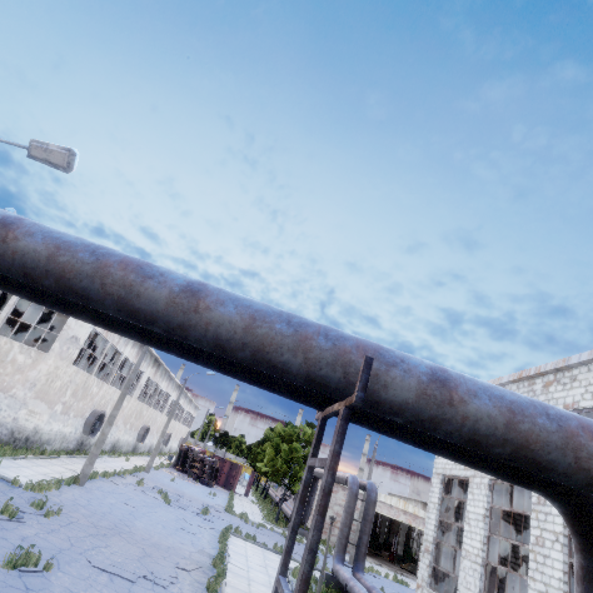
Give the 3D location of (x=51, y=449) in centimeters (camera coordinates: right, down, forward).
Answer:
(-1625, 1006, 2605)

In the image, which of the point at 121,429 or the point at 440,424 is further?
the point at 121,429

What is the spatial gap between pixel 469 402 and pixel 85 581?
12.0 meters

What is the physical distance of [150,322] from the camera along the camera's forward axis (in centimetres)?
345

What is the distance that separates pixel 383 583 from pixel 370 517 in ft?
38.0

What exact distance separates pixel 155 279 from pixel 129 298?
0.27 meters

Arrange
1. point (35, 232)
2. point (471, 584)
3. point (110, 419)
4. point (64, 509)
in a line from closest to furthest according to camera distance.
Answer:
point (35, 232) < point (64, 509) < point (471, 584) < point (110, 419)

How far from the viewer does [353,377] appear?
3401 millimetres

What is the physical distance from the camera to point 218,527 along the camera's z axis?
25.4m

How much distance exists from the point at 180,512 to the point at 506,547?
18.1 metres

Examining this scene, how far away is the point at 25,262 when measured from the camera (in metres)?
3.36

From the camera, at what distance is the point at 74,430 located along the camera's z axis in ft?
93.6

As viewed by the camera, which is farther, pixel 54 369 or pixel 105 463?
pixel 105 463

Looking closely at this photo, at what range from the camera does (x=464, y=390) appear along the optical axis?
3.47 meters

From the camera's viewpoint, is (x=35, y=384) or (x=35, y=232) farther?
(x=35, y=384)

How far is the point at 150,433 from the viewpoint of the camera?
52829mm

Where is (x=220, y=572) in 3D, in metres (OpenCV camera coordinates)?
(-2.96, 10.35, 15.88)

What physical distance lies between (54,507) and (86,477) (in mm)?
5873

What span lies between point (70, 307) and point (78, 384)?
25912 millimetres

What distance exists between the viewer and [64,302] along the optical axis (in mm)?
4265

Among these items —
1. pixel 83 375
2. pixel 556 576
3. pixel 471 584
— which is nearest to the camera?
pixel 556 576

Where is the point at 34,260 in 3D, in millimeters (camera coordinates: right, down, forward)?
(-2341, -318, 3355)

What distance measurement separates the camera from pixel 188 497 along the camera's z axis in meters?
32.4
